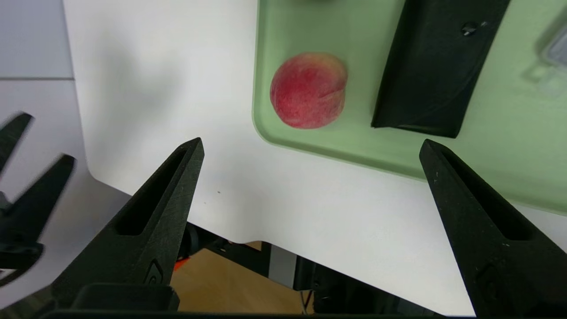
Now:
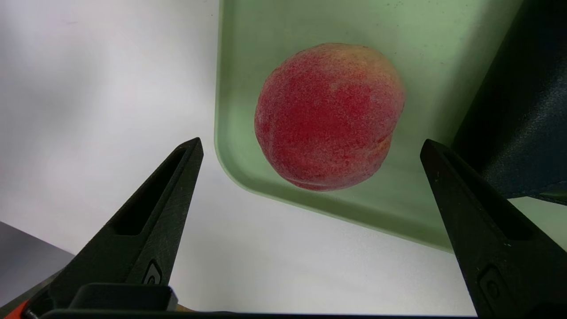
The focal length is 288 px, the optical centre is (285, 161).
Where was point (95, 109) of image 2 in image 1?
[182, 101]
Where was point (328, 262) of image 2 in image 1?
[320, 191]
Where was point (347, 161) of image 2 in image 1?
[307, 102]
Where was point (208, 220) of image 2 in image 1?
[247, 169]
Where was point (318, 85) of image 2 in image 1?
[294, 69]
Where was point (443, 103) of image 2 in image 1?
[374, 82]
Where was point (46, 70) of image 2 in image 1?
[155, 79]
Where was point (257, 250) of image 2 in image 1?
[277, 188]
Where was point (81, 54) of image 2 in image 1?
[177, 68]
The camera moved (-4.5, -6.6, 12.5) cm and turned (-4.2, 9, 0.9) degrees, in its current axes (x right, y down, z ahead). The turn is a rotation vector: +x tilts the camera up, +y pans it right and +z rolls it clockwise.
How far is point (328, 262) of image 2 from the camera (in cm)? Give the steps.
In image 1: (320, 191)
Lens distortion: small
Corrected for the turn = (320, 191) rotated by (4.2, -9, -0.9) degrees = (275, 169)
Disparity in y = 169 − 262 = -93 px
Pixels from centre = 169 − 161 = 8 px
Depth = (focal length × move down − pixels from centre × move ahead) / disparity = (288 × (-6.6) − 8 × 12.5) / (-93) = (-1900.8 − 100) / (-93) = -2000.8 / (-93) = 21.5 cm
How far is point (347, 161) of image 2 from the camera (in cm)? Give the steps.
In image 1: (307, 102)
Lens distortion: small
Corrected for the turn = (307, 102) rotated by (4.2, -9, -0.9) degrees = (261, 80)
Disparity in x = 261 − 347 = -86 px
Pixels from centre = 261 − 285 = -24 px
Depth = (focal length × move right − pixels from centre × move ahead) / disparity = (288 × (-4.5) − (-24) × 12.5) / (-86) = (-1296 − (-300)) / (-86) = -996 / (-86) = 11.6 cm
